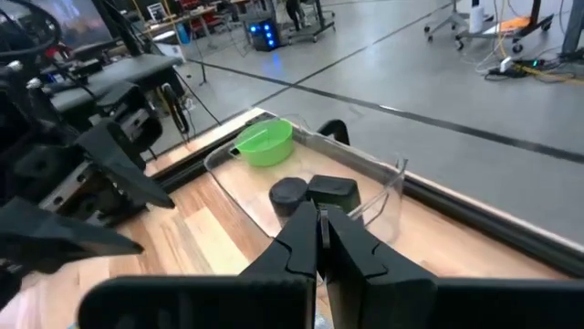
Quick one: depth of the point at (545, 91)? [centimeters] Roughly 208.5 centimeters from the viewpoint.
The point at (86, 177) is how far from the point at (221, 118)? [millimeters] Close to 3154 millimeters.
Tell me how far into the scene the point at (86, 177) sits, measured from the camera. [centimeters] That's 21.9 centimeters.
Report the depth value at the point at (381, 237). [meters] 0.358 meters.
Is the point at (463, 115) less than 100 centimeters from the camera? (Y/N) N.
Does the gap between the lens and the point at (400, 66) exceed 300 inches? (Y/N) N.
